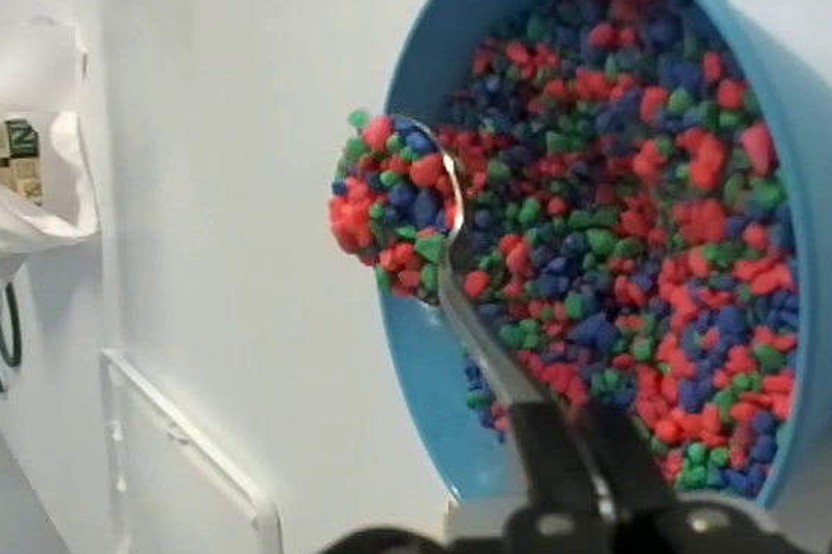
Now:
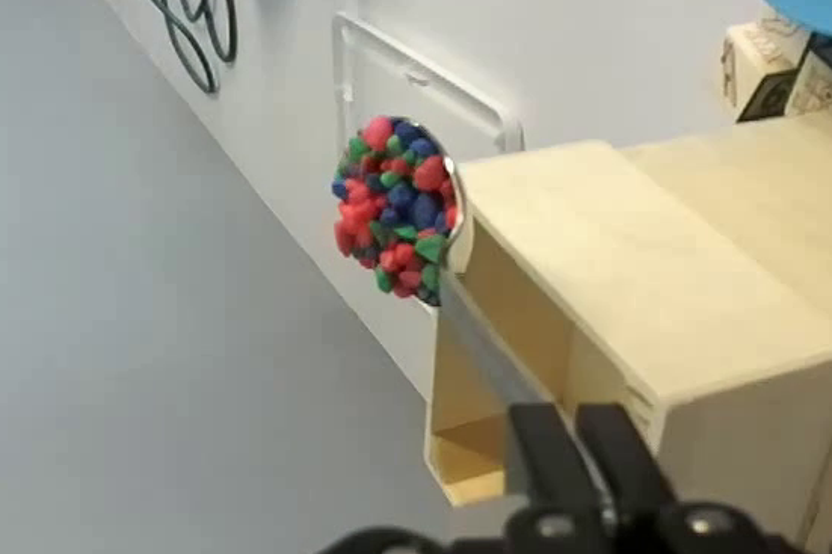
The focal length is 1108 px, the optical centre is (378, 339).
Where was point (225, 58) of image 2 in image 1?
[10, 362]
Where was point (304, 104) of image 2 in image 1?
[81, 428]
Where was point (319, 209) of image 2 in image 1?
[94, 542]
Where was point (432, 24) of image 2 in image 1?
[191, 382]
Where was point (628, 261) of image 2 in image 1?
out of view
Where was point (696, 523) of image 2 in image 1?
on the gripper
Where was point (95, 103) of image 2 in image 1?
out of view
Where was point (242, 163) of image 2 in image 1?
[29, 471]
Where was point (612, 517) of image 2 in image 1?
on the gripper
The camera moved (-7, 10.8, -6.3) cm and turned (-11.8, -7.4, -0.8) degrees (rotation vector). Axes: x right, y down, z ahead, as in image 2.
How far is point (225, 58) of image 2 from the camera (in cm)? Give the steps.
Match in image 1: (10, 362)
Lens distortion: small
Without the rotation = (10, 362) rotated by (11.8, 7.4, 0.8) degrees = (160, 130)
Parallax in y = 130 - 58 = 72 px
Pixels from centre = 130 - 339 = -209 px
Depth = (focal length * move down - pixels from centre * move ahead) / parallax = (1108 * 10.8 - (-209) * (-6.3)) / 72 = (11966.4 - 1316.7) / 72 = 10649.7 / 72 = 147.9 cm
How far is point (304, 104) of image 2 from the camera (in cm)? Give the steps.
Match in image 1: (81, 428)
Lens distortion: small
Without the rotation = (81, 428) rotated by (11.8, 7.4, 0.8) degrees = (230, 196)
Parallax in y = 196 - 104 = 92 px
Pixels from centre = 196 - 339 = -143 px
Depth = (focal length * move down - pixels from centre * move ahead) / parallax = (1108 * 10.8 - (-143) * (-6.3)) / 92 = (11966.4 - 900.9) / 92 = 11065.5 / 92 = 120.3 cm
